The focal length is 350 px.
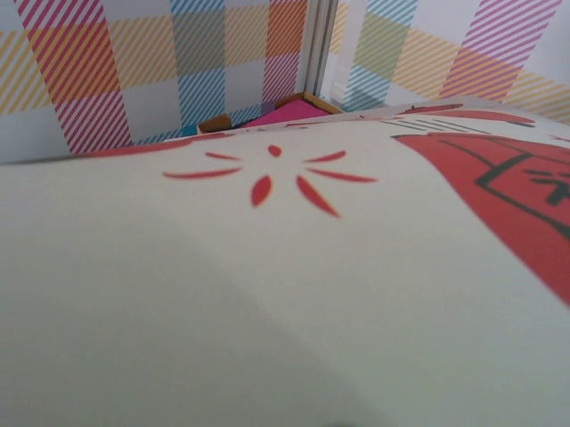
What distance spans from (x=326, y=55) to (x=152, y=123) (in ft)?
1.177

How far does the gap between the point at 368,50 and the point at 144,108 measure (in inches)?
15.30

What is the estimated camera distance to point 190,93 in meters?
0.563

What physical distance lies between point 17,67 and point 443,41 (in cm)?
55.6

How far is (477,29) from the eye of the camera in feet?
1.550

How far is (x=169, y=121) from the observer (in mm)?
567

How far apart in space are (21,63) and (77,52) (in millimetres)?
61

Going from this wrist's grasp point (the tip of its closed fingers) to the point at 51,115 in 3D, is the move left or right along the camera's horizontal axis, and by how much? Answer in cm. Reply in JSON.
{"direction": "left", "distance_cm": 29.5}

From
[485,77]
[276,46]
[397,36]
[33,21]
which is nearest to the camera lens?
[33,21]

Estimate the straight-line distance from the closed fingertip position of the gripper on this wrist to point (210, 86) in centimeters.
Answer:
56.2

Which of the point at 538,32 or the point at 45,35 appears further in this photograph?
the point at 538,32

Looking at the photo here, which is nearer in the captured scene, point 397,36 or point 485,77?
point 485,77

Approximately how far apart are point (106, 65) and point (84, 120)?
81mm

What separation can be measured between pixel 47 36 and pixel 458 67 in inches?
21.17

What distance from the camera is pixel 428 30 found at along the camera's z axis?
520 mm

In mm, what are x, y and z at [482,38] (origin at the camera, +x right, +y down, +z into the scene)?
(275, -241, 472)

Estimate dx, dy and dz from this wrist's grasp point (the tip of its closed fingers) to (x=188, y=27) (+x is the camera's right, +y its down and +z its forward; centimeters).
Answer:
(-13.3, -30.3, 40.2)

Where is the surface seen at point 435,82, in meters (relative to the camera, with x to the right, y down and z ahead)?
(0.243, -0.208, 0.543)

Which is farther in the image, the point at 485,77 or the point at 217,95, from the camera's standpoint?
the point at 217,95

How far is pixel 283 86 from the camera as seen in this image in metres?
0.700

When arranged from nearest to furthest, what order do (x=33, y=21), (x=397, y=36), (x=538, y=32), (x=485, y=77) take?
(x=33, y=21) → (x=538, y=32) → (x=485, y=77) → (x=397, y=36)

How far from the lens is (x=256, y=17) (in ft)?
1.840

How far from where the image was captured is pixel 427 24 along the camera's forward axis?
0.518 metres

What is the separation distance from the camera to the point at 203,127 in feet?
1.557

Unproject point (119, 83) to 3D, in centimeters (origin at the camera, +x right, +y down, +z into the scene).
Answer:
(-22.1, -18.1, 47.7)

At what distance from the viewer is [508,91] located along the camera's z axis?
1.553ft
